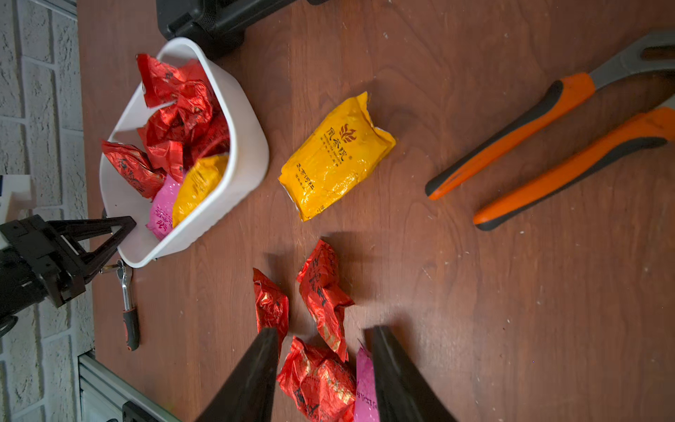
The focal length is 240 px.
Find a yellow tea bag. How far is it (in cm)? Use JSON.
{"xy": [336, 159], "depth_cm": 19.8}
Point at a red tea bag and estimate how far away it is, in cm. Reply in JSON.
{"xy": [327, 301], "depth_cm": 18.5}
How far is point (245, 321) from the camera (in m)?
0.302
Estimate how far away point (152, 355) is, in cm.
41.0
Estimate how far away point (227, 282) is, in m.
0.314
